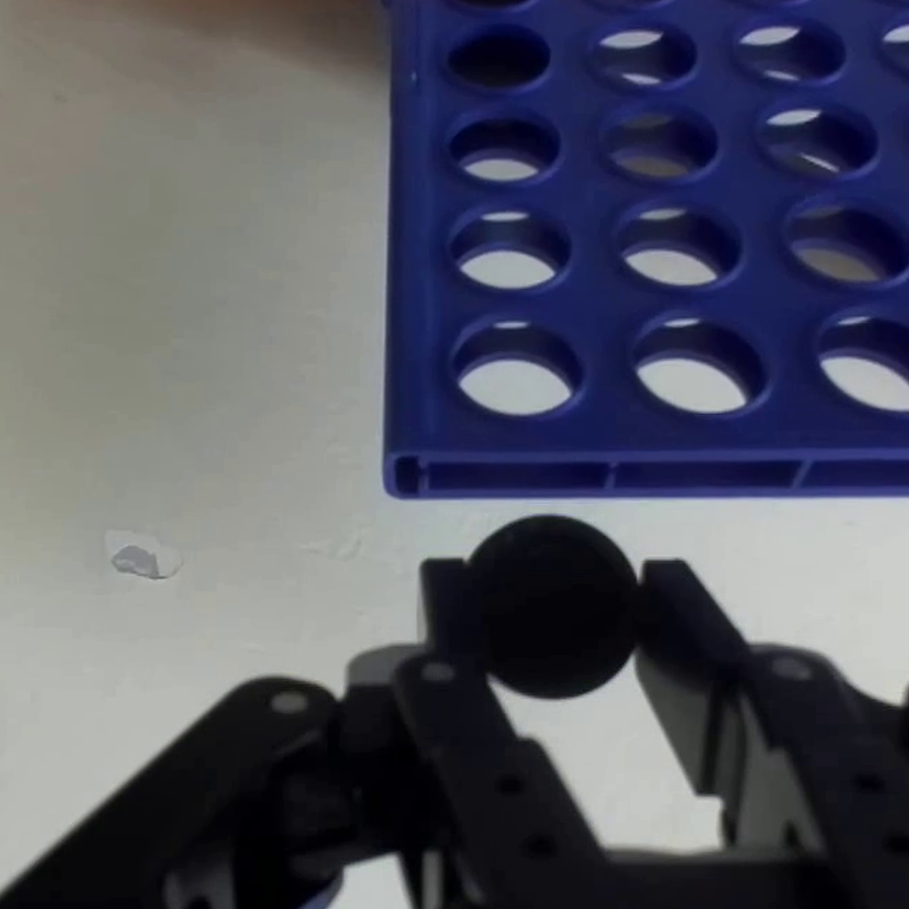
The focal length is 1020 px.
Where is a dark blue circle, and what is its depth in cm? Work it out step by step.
Position in the image: (553, 609)
Edge pixels: (540, 514), (572, 696)
Span in the image = sqrt((572 - 540)^2 + (696 - 514)^2) = 185 px
Physical span ≈ 3.0 cm
Depth = focal length * physical span / span in the image = 1020 * 3.0 / 185 = 16.5 cm
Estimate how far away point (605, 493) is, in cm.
19.0
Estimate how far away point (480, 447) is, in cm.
17.8
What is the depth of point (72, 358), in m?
0.295
